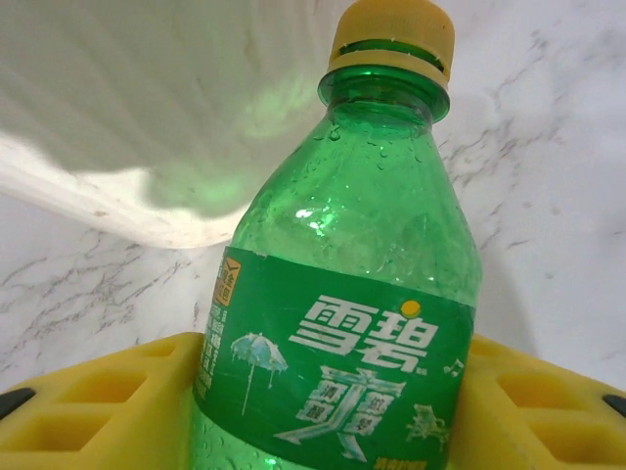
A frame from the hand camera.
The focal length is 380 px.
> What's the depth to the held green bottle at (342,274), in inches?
2.6 inches
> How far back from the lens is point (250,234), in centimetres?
7.6 centimetres
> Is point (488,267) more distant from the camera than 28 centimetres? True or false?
False
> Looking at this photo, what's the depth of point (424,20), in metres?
0.085 metres
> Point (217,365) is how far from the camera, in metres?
0.074 metres
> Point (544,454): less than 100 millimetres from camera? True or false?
True
